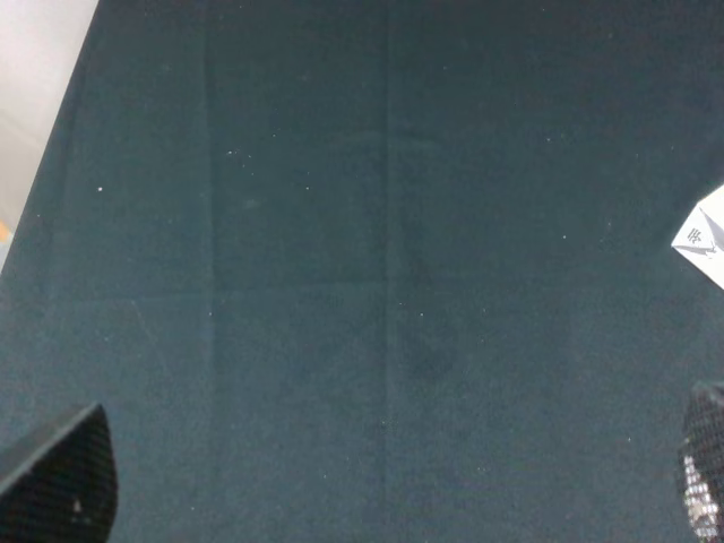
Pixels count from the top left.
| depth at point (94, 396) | 351 mm. |
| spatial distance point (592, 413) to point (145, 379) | 225 mm. |
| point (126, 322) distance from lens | 371 mm. |
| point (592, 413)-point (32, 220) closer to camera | Point (592, 413). |
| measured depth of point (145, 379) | 354 mm. |
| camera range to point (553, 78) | 453 mm. |
